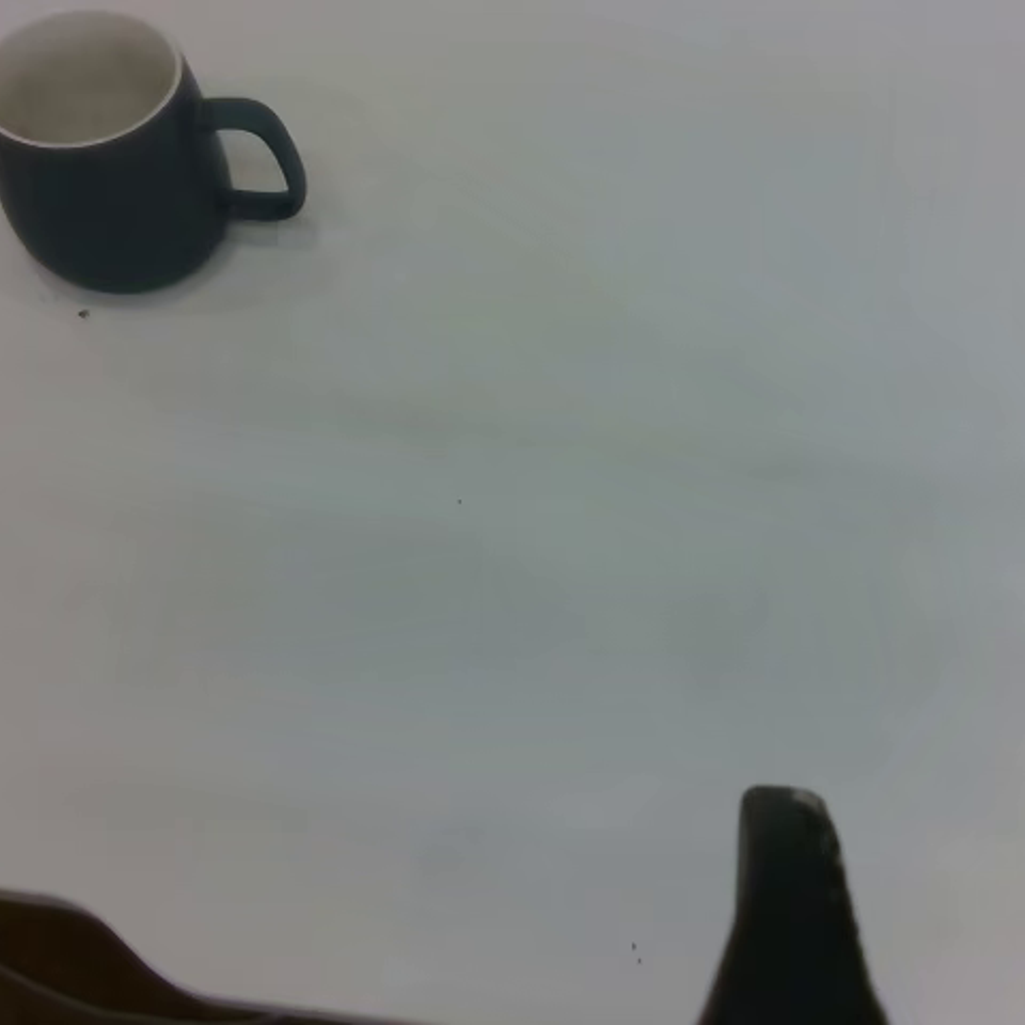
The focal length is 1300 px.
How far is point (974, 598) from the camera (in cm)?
51.9
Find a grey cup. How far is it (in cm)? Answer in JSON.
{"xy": [99, 159], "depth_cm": 50.1}
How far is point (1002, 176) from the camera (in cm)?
62.3
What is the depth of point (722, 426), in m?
0.553
